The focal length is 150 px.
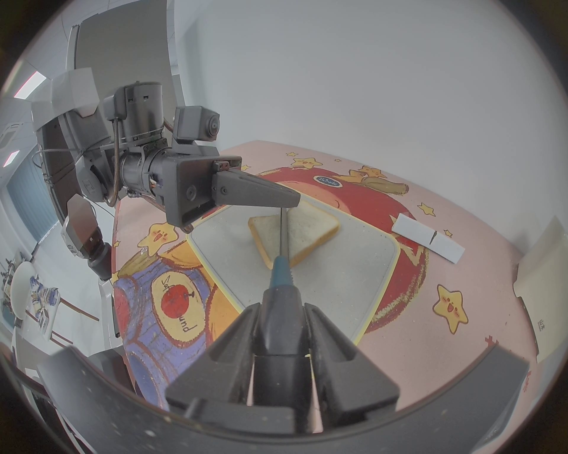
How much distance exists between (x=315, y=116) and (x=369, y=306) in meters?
0.492

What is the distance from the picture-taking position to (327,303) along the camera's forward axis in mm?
135

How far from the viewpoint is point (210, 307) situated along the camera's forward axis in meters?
0.137

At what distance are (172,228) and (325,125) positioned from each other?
466 mm

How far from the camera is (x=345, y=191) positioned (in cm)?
27.9

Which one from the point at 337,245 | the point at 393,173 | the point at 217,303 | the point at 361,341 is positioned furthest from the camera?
the point at 393,173

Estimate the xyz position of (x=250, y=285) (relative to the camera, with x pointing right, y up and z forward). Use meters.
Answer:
(-0.034, -0.061, 0.152)

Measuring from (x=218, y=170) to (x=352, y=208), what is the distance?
0.210 meters

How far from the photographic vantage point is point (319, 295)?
14.1 centimetres

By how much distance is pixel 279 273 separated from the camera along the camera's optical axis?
0.081m

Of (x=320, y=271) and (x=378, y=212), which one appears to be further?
(x=378, y=212)

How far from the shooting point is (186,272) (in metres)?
0.166

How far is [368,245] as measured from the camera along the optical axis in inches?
7.15

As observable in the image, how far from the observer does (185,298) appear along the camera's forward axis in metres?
0.143

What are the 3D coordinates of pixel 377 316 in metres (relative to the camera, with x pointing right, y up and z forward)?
(0.092, -0.087, 0.123)

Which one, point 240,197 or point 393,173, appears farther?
point 393,173

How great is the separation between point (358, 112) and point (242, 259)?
0.432 meters

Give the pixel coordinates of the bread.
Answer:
[311, 228]
